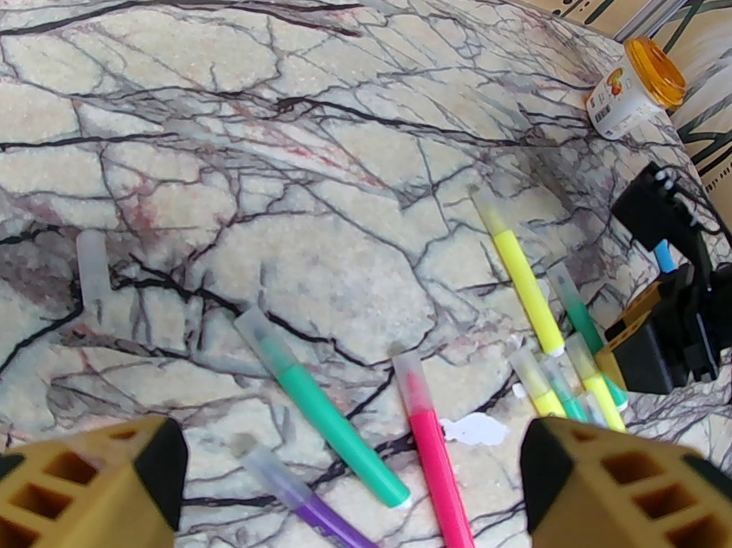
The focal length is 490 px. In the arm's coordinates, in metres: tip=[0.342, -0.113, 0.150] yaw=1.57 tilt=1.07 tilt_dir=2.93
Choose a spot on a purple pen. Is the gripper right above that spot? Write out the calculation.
Purple pen: at (341, 523)
Where the gripper would land: (225, 451)
Gap right in the image: about 0.054 m
Gap up in the image: about -0.036 m
Image right, in the arm's axes = (cos(yaw), sin(yaw)) = (cos(1.57), sin(1.57)) = (0.001, 1.000)
Image up, in the arm's axes = (-sin(yaw), cos(yaw)) = (-1.000, 0.001)
Move = gap right * image right + gap up * image up = 0.054 * (0.001, 1.000) + (-0.036) * (-1.000, 0.001) = (0.036, 0.054) m
New position = tip + move = (0.342, -0.113) + (0.036, 0.054) = (0.378, -0.059) m
Distance to move = sqrt(0.036^2 + 0.054^2) = 0.065 m
Lined up (within 0.02 m)? 0.065 >= 0.02, so no
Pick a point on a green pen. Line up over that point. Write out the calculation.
Green pen: at (332, 422)
Where the gripper would land: (225, 451)
Gap right in the image: about 0.050 m
Gap up in the image: about 0.018 m
Image right, in the arm's axes = (cos(yaw), sin(yaw)) = (cos(1.57), sin(1.57)) = (0.001, 1.000)
Image up, in the arm's axes = (-sin(yaw), cos(yaw)) = (-1.000, 0.001)
Move = gap right * image right + gap up * image up = 0.050 * (0.001, 1.000) + 0.018 * (-1.000, 0.001) = (-0.018, 0.050) m
New position = tip + move = (0.342, -0.113) + (-0.018, 0.050) = (0.324, -0.063) m
Distance to move = sqrt((-0.018)^2 + 0.050^2) = 0.053 m
Already lined up (within 0.02 m)? 0.053 >= 0.02, so no
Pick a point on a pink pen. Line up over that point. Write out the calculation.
Pink pen: at (434, 452)
Where the gripper would land: (225, 451)
Gap right in the image: about 0.109 m
Gap up in the image: about 0.001 m
Image right, in the arm's axes = (cos(yaw), sin(yaw)) = (cos(1.57), sin(1.57)) = (0.001, 1.000)
Image up, in the arm's axes = (-sin(yaw), cos(yaw)) = (-1.000, 0.001)
Move = gap right * image right + gap up * image up = 0.109 * (0.001, 1.000) + 0.001 * (-1.000, 0.001) = (-0.001, 0.109) m
New position = tip + move = (0.342, -0.113) + (-0.001, 0.109) = (0.341, -0.004) m
Distance to move = sqrt((-0.001)^2 + 0.109^2) = 0.109 m
Already lined up (within 0.02 m)? 0.109 >= 0.02, so no
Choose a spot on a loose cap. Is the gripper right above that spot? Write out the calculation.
Loose cap: at (91, 275)
Where the gripper would land: (225, 451)
Gap right in the image: about -0.077 m
Gap up in the image: about 0.077 m
Image right, in the arm's axes = (cos(yaw), sin(yaw)) = (cos(1.57), sin(1.57)) = (0.001, 1.000)
Image up, in the arm's axes = (-sin(yaw), cos(yaw)) = (-1.000, 0.001)
Move = gap right * image right + gap up * image up = -0.077 * (0.001, 1.000) + 0.077 * (-1.000, 0.001) = (-0.077, -0.077) m
New position = tip + move = (0.342, -0.113) + (-0.077, -0.077) = (0.265, -0.190) m
Distance to move = sqrt((-0.077)^2 + (-0.077)^2) = 0.109 m
Lined up (within 0.02 m)? 0.109 >= 0.02, so no
